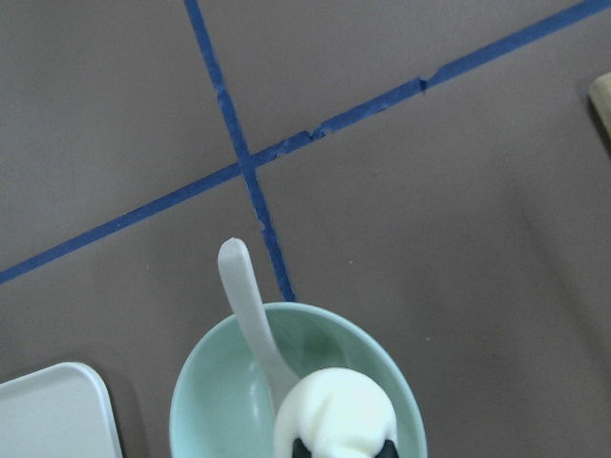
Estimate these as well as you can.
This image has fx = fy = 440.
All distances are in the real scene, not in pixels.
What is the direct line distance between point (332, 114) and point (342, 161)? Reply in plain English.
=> Point (342, 161) lies at a distance from point (332, 114) of about 32 mm.
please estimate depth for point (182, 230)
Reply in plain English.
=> The estimated depth of point (182, 230) from the camera is 314 mm.
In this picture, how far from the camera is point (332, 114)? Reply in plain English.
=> In this image, the depth of point (332, 114) is roughly 285 mm.
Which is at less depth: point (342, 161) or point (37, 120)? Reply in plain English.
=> In the depth comparison of point (342, 161) and point (37, 120), the closer one is point (342, 161).
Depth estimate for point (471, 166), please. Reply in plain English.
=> The estimated depth of point (471, 166) from the camera is 256 mm.
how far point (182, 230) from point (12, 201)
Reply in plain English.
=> The 3D distance between point (182, 230) and point (12, 201) comes to 170 mm.
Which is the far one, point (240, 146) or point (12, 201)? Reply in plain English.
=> Between point (240, 146) and point (12, 201), the object deeper in the scene is point (12, 201).
